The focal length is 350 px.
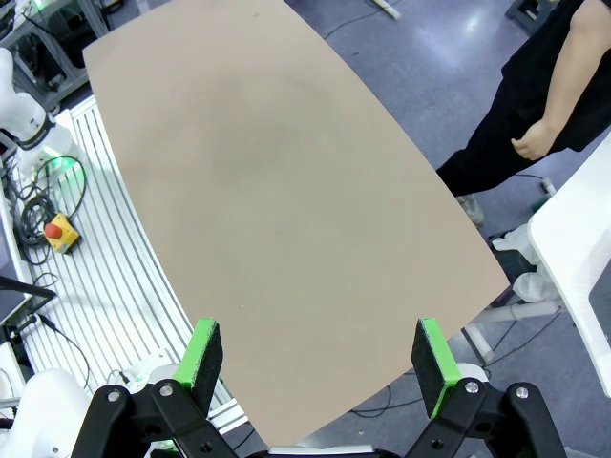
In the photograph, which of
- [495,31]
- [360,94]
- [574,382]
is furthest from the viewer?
[495,31]

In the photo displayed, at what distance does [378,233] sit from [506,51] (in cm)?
239.3

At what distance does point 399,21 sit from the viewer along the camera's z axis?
2033mm

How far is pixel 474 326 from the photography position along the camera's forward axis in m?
1.48

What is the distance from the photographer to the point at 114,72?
0.77 meters

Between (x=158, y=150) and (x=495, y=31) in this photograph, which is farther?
(x=495, y=31)

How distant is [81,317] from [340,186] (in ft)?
2.35

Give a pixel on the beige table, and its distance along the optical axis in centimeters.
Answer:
[266,181], 69.8 centimeters

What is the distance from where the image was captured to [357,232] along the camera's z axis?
67.8 cm

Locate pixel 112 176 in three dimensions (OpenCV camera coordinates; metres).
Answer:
(-0.535, -0.166, 0.837)

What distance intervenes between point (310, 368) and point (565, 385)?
5.797ft

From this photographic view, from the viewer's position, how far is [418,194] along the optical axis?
706mm

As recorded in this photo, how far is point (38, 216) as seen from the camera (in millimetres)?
796

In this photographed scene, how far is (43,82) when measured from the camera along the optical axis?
152.4 centimetres

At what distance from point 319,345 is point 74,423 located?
43.8cm

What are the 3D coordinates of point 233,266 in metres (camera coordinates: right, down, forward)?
(-0.141, 0.058, 0.652)

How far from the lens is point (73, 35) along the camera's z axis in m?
1.66

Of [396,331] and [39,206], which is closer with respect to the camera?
[396,331]
